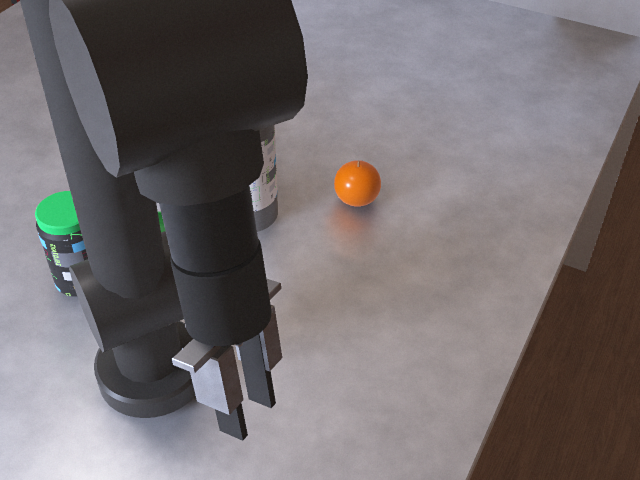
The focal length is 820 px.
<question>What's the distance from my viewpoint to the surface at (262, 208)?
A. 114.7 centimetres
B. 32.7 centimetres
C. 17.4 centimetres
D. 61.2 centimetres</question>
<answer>A</answer>
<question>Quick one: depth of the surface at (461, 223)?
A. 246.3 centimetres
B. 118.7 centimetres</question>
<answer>B</answer>
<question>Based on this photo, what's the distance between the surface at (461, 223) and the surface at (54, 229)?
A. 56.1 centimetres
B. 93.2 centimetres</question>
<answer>A</answer>
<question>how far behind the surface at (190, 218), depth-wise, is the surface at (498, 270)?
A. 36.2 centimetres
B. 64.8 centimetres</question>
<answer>B</answer>
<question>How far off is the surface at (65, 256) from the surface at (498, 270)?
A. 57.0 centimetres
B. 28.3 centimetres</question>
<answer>A</answer>
